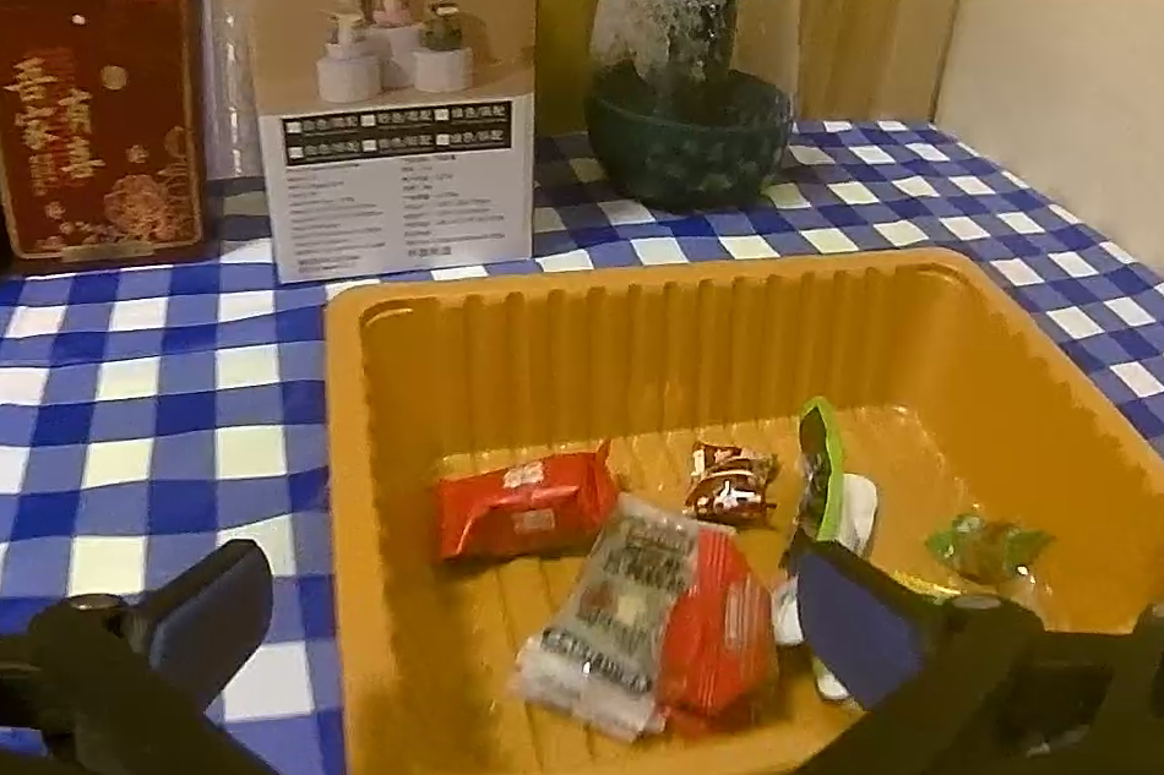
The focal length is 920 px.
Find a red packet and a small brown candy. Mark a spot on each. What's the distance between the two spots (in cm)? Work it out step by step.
Red packet: at (521, 500), depth ≈ 29.5 cm
Small brown candy: at (729, 481), depth ≈ 32.4 cm
Difference across the image ≈ 7.5 cm
Depth difference = 32.4 − 29.5 = 2.9 cm
Distance = √(difference across the image² + depth difference²) = √(7.5² + 2.9²) = 8.0 cm
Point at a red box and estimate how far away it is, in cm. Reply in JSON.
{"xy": [102, 105], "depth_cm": 39.9}
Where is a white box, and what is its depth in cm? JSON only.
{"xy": [396, 81], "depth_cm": 40.5}
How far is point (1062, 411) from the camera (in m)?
0.299
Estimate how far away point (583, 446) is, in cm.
36.0
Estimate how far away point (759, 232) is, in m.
0.517
